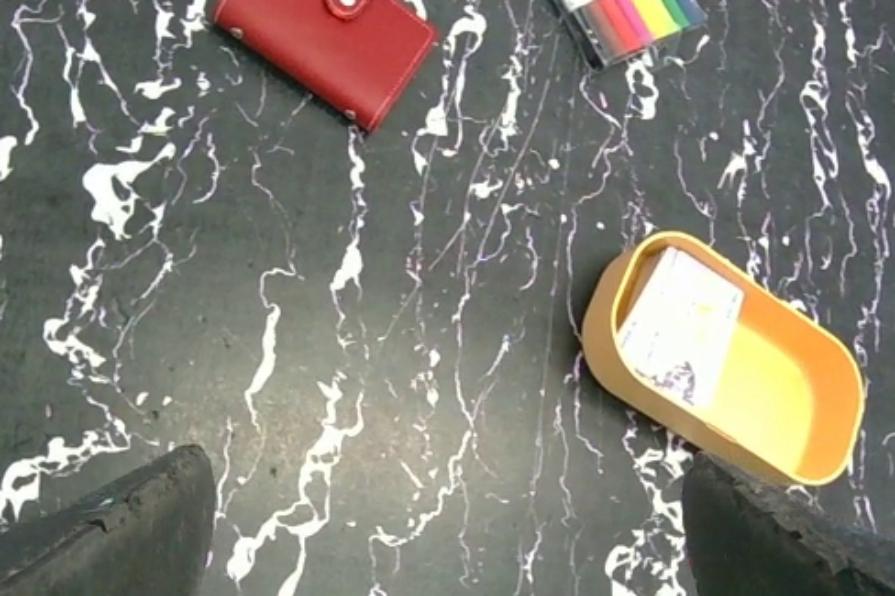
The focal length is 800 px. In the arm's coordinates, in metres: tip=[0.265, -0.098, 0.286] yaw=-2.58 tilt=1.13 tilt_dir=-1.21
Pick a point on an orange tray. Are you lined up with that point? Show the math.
Orange tray: at (778, 424)
Spot straight below the gripper: (241, 512)
Gap right in the image ≈ 0.341 m
Gap up in the image ≈ 0.063 m
Image right, in the arm's axes = (cos(yaw), sin(yaw)) = (cos(-2.58), sin(-2.58)) = (-0.846, -0.533)
Image up, in the arm's axes = (-sin(yaw), cos(yaw)) = (0.533, -0.846)
Move = gap right * image right + gap up * image up = 0.341 * (-0.846, -0.533) + 0.063 * (0.533, -0.846) = (-0.255, -0.235) m
Target = tip + move = (0.265, -0.098) + (-0.255, -0.235) = (0.010, -0.333) m
Distance to move = sqrt((-0.255)^2 + (-0.235)^2) = 0.347 m
Lined up (within 0.02 m)? 0.347 >= 0.02, so no
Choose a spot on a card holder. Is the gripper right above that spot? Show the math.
Card holder: at (303, 8)
Spot straight below the gripper: (241, 512)
Gap right in the image ≈ 0.012 m
Gap up in the image ≈ 0.270 m
Image right, in the arm's axes = (cos(yaw), sin(yaw)) = (cos(-2.58), sin(-2.58)) = (-0.846, -0.533)
Image up, in the arm's axes = (-sin(yaw), cos(yaw)) = (0.533, -0.846)
Move = gap right * image right + gap up * image up = 0.012 * (-0.846, -0.533) + 0.270 * (0.533, -0.846) = (0.134, -0.235) m
Target = tip + move = (0.265, -0.098) + (0.134, -0.235) = (0.399, -0.333) m
Distance to move = sqrt(0.134^2 + (-0.235)^2) = 0.271 m
Lined up (within 0.02 m)? 0.271 >= 0.02, so no
